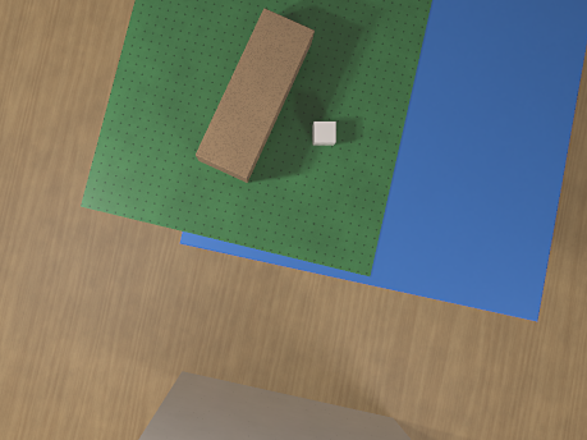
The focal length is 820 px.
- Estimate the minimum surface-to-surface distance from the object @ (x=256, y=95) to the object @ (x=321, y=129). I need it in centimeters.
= 5.1
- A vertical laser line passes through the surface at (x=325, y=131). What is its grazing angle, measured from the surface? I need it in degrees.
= 90
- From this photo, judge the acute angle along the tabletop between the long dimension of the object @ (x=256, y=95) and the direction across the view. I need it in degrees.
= 66
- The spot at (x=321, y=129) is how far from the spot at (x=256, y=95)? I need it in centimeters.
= 10.9
